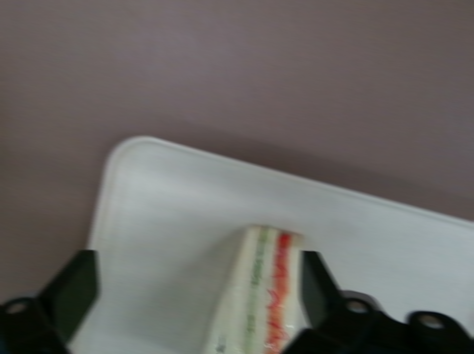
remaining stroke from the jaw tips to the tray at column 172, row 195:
5.7 in
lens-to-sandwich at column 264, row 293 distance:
10.5 in
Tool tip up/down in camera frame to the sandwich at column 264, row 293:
Down
